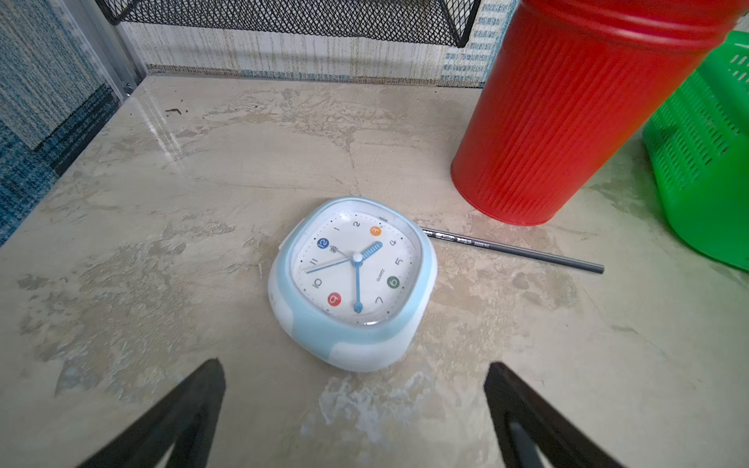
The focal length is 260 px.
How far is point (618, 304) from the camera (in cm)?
19.0
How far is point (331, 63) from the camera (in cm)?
36.6
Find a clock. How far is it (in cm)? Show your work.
Pixel: (352, 279)
Endpoints: (318, 357), (385, 205)
Size in the image = sqrt((385 - 318)**2 + (357 - 205)**2) = 166 px
Physical size ~ 9.5 cm
Depth = focal length * physical size / size in the image = 260 * 9.5 / 166 = 14.9 cm
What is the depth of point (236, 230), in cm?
20.4
